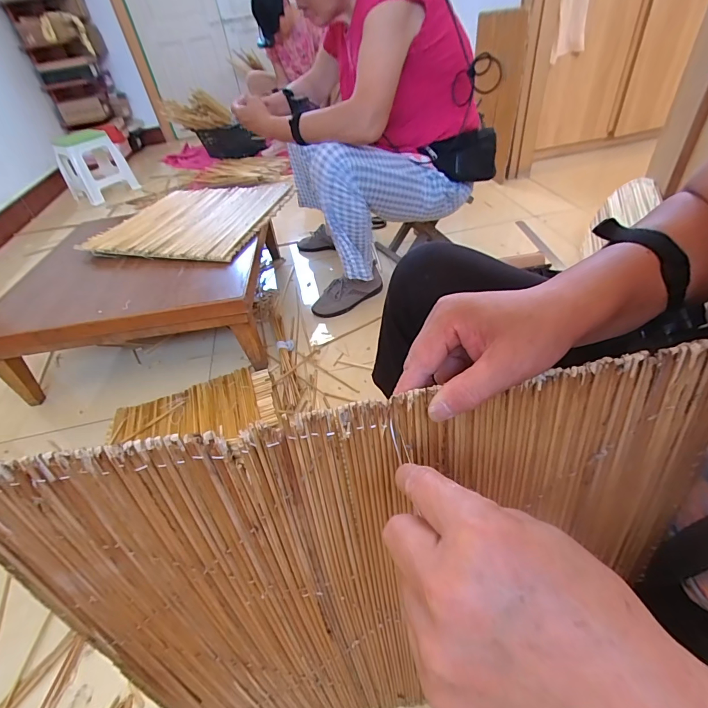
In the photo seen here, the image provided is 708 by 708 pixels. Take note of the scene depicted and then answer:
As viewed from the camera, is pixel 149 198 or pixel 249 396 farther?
pixel 149 198

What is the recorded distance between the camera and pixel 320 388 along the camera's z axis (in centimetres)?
92.2

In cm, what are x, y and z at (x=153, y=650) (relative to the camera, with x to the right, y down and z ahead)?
(-19.3, 28.4, 37.1)

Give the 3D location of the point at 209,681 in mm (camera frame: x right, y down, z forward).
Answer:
(-155, 350, 414)

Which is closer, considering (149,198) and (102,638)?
(102,638)

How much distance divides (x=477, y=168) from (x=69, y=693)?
130.7 cm

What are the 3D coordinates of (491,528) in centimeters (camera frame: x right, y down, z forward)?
(5.3, 6.7, 15.0)

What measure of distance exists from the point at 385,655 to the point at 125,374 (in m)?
0.948

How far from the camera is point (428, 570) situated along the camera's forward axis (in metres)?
0.154

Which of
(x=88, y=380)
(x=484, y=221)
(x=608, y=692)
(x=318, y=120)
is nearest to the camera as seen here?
(x=608, y=692)

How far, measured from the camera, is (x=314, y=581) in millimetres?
330

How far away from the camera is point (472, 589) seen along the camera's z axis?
0.464ft

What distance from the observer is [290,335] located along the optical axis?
110.4cm

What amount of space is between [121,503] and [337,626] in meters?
0.238

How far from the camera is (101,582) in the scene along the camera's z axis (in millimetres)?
312

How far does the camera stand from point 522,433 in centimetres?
26.4

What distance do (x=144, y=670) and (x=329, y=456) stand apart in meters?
0.344

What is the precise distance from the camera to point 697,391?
25.9 cm

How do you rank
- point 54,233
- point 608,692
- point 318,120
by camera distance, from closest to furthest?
point 608,692
point 318,120
point 54,233

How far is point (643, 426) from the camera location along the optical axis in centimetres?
27.0

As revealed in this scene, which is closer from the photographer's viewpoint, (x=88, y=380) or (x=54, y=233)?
(x=88, y=380)

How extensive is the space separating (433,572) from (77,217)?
2393mm

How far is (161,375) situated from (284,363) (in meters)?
0.361
